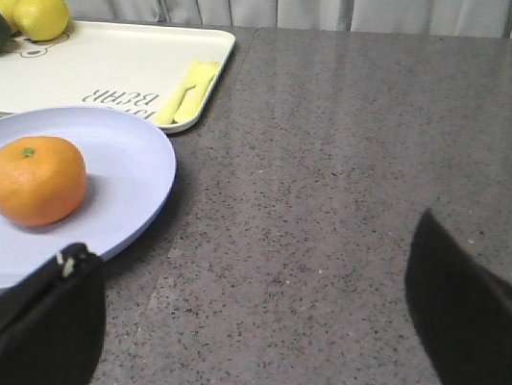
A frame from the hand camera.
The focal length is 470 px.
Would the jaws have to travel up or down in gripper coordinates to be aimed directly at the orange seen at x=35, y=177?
down
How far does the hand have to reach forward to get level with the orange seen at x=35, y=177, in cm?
roughly 21.8cm
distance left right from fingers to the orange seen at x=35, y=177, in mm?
left 156mm
